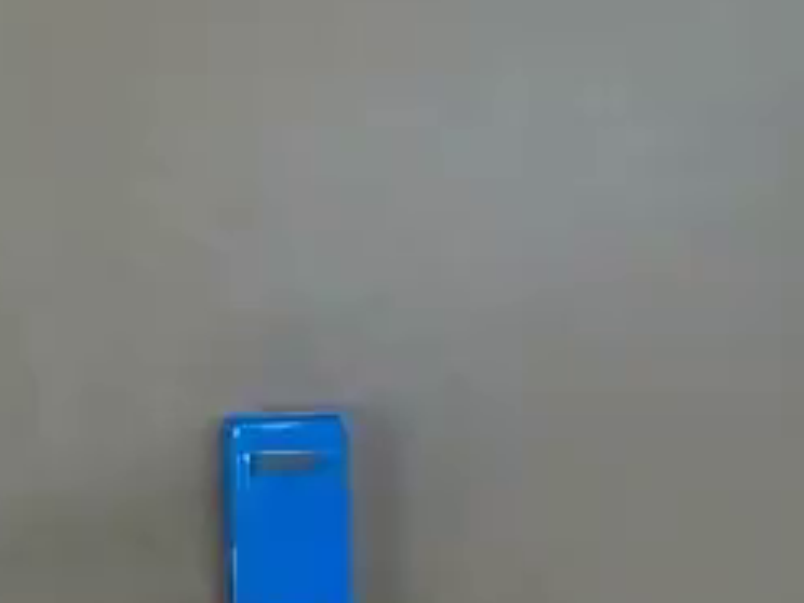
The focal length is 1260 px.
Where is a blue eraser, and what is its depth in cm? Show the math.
Position in the image: (283, 455)
Endpoints: (225, 540), (348, 536)
Size in pixels = sqrt((348 - 225)**2 + (540 - 536)**2) = 123 px
Actual size ~ 5.3 cm
Distance from the camera = focal length * actual size / size in pixels = 1260 * 5.3 / 123 = 54.3 cm
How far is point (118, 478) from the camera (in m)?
0.57
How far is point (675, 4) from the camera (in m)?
0.55
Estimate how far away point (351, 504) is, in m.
0.57
